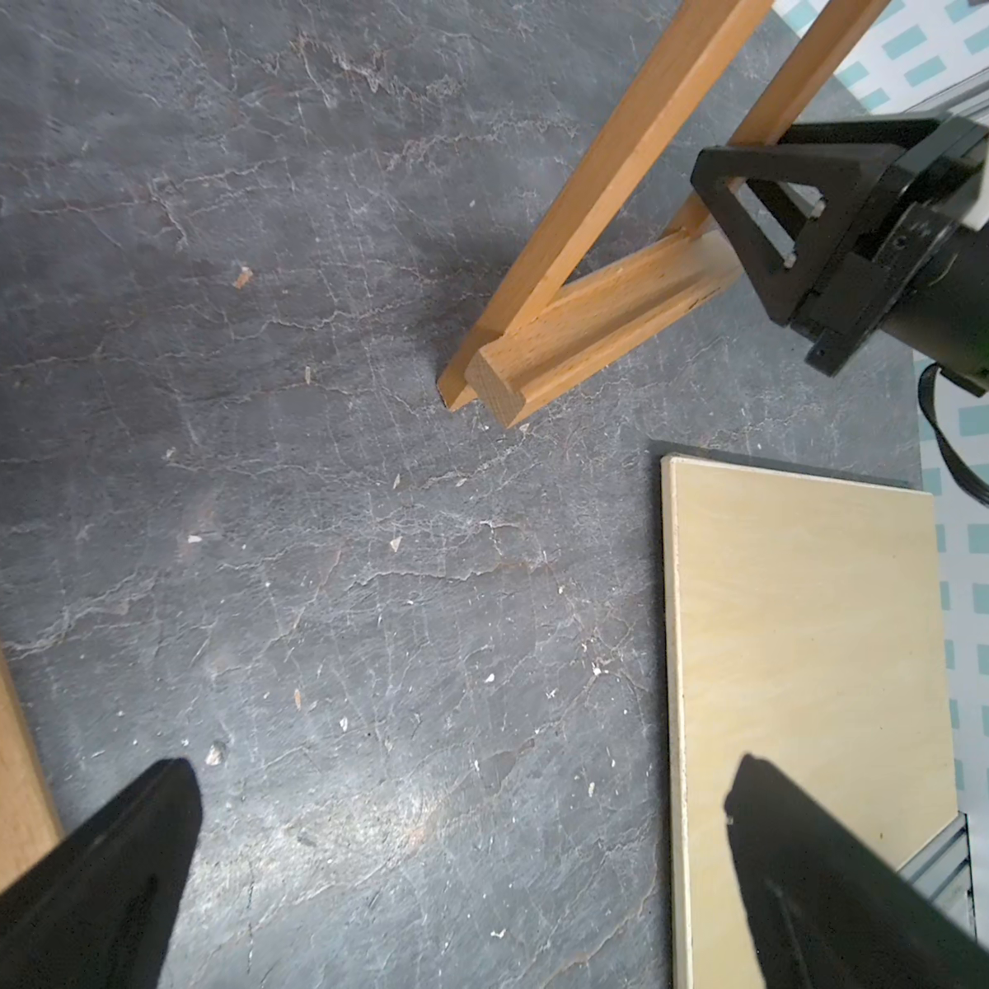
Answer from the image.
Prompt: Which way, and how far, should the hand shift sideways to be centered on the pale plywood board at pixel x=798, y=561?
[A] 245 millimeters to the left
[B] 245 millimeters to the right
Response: [B]

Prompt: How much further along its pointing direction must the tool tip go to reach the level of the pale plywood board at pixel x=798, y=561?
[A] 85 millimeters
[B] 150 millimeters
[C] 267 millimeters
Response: [C]

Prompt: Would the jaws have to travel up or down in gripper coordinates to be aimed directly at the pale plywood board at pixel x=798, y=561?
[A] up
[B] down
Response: [B]

